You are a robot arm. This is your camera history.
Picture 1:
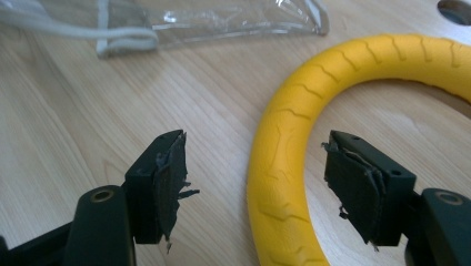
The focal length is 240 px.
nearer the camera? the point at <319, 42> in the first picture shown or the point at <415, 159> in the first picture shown point at <415, 159> in the first picture shown
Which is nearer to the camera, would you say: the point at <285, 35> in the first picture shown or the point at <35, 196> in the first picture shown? point at <35, 196> in the first picture shown
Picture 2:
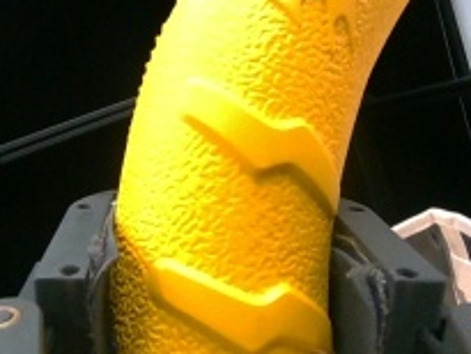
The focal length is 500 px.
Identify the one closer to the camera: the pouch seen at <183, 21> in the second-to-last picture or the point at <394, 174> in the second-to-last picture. point at <394, 174> in the second-to-last picture
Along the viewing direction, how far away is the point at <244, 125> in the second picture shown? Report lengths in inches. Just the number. 3.0
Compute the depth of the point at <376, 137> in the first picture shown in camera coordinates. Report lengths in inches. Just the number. 8.5
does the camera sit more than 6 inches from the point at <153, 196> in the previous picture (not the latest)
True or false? false
